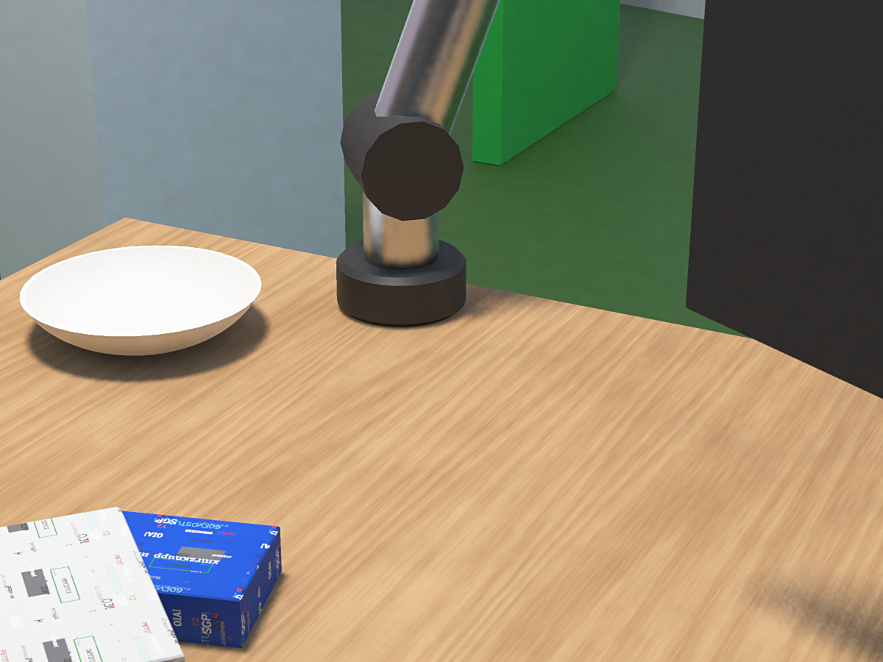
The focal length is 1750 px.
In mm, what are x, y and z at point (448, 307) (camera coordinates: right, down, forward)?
(5, -15, 1150)

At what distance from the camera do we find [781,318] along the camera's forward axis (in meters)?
0.759

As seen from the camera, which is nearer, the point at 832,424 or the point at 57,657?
the point at 57,657

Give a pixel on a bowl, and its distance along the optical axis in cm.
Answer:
(140, 298), 117.5 cm

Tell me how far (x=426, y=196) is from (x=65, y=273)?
25.0 centimetres

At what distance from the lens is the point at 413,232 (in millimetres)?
1136

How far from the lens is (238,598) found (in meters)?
0.796

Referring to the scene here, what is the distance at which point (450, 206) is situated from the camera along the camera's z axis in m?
3.353

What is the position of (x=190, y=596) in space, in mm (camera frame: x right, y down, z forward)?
(-115, 121, 799)

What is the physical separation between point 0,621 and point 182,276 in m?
0.518

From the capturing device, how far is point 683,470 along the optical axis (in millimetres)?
966

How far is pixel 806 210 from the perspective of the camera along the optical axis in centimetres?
73.3

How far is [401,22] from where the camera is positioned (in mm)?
4695

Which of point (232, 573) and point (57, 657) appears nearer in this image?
point (57, 657)

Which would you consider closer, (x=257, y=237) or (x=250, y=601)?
(x=250, y=601)

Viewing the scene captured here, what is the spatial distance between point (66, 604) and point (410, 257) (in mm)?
487

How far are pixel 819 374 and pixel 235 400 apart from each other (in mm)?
359

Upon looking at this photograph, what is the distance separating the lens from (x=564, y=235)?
320.8 cm
